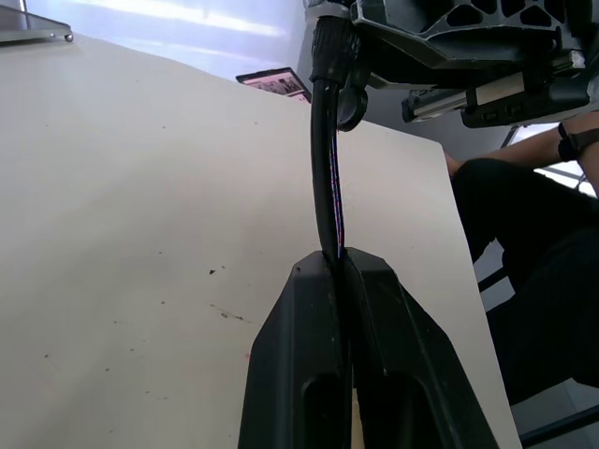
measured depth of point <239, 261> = 24 cm.
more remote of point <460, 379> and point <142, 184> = Point <142, 184>.
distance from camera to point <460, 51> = 9 cm.
